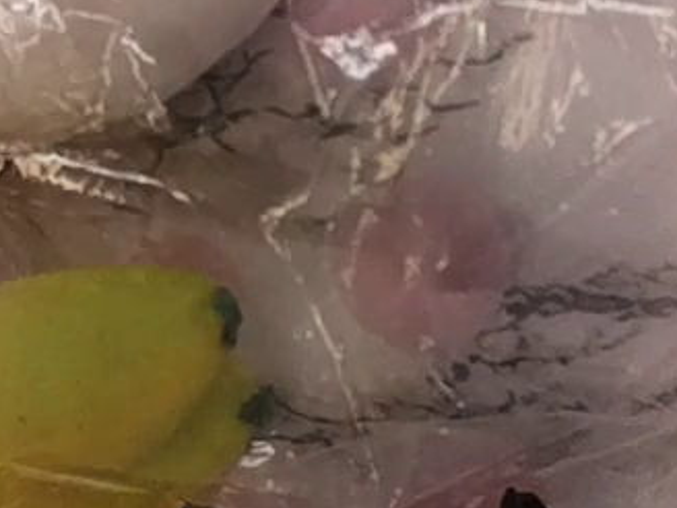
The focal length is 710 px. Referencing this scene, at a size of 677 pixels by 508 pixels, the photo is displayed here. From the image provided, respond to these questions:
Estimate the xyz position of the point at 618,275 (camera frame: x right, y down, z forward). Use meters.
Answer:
(0.041, 0.004, 0.099)

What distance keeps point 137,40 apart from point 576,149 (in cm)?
6.3

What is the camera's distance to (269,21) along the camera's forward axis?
11.0 cm

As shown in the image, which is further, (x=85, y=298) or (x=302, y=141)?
(x=302, y=141)

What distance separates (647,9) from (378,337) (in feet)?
0.211

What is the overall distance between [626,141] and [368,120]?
0.039m

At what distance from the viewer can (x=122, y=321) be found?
90mm

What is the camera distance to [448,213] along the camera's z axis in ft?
0.342

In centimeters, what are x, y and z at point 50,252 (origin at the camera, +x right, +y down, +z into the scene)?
(-5.2, 0.1, 12.2)

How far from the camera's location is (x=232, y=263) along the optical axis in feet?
0.371

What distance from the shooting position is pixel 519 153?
101 millimetres

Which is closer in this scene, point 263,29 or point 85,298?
point 85,298

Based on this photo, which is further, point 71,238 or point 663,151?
point 71,238

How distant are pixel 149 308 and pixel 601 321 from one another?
0.064 metres

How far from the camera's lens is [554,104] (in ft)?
0.327

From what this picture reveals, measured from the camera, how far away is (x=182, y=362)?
0.094m

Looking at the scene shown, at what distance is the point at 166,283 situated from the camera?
9.8cm

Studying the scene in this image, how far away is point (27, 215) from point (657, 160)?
108 millimetres

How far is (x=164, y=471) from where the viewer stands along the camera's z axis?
94mm

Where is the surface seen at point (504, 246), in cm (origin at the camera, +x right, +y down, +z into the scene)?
(2.4, -0.1, 10.3)

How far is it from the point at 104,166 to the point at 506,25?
0.233 feet
